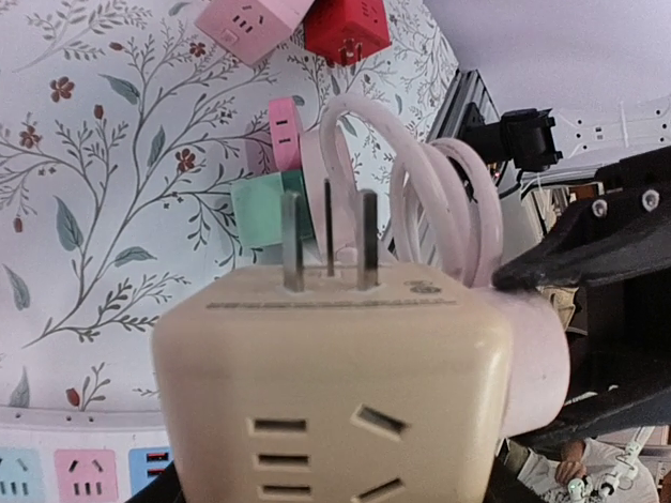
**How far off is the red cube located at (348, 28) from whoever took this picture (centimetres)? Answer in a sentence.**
It's about 27.3 centimetres away.

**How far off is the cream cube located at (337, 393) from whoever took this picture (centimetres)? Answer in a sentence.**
It's about 4.5 centimetres away.

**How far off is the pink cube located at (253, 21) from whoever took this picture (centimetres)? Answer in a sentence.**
It's about 21.5 centimetres away.

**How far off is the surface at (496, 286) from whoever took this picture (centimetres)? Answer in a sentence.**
It's about 7.8 centimetres away.

